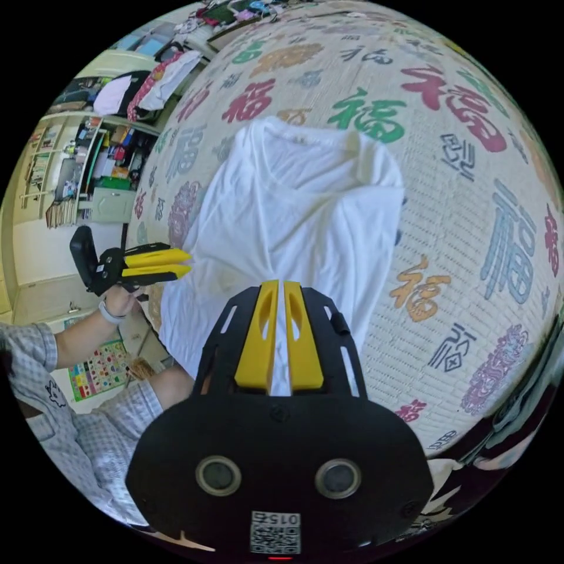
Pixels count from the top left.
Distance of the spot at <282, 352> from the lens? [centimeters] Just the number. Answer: 22.2
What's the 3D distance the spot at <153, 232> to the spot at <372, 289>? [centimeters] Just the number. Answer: 52.5
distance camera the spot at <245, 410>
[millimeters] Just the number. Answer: 45
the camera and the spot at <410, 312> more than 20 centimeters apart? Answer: no
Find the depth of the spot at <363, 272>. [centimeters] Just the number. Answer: 15.9
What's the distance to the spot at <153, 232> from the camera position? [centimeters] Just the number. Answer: 36.3
